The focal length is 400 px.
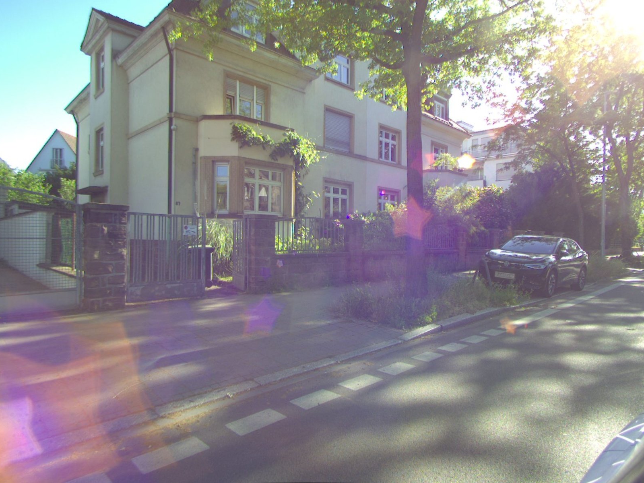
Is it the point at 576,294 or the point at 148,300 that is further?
the point at 576,294

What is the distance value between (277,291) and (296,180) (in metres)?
8.08

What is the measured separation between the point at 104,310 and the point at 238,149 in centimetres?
768

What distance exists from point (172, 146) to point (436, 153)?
56.3 ft

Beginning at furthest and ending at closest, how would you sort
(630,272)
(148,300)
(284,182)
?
(630,272)
(284,182)
(148,300)

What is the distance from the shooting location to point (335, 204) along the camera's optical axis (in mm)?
21265

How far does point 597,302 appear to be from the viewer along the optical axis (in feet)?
32.7

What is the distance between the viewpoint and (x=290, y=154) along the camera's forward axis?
14714 millimetres

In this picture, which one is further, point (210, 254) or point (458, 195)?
point (458, 195)

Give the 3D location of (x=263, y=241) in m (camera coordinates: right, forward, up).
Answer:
(-1.39, 9.30, 0.01)

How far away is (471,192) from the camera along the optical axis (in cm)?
2475

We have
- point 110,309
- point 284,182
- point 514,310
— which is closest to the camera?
point 110,309

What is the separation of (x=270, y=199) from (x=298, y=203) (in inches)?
99.5

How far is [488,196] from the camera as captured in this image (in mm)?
24099

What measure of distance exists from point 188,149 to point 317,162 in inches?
239

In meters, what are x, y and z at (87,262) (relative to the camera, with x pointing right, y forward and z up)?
(-4.04, 6.77, -0.35)

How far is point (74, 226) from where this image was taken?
26.9 ft

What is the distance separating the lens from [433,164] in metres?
24.7

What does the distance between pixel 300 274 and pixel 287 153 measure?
19.8ft

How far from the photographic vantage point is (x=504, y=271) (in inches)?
437

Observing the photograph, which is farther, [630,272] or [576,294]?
[630,272]

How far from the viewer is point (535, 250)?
11484 mm

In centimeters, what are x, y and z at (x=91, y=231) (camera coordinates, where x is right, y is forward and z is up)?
(-394, 672, 16)
